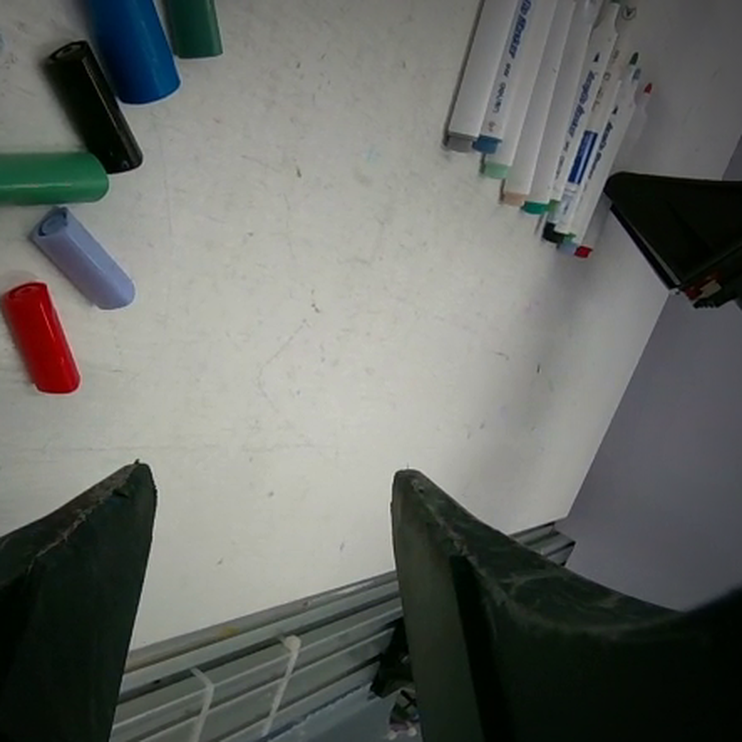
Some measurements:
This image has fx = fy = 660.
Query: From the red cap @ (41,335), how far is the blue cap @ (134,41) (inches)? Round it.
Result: 3 inches.
